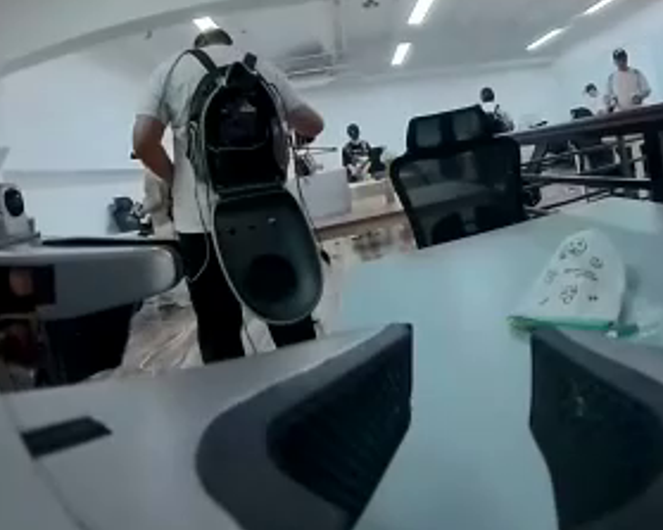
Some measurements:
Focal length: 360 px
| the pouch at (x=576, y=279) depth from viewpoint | 41.1 centimeters |
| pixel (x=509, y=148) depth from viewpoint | 120.7 centimeters |
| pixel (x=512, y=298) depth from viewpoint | 53.0 centimeters |
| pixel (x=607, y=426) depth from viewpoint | 6.7 centimeters |
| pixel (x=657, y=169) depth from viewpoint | 70.2 centimeters |
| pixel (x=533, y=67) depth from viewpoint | 407.3 centimeters |
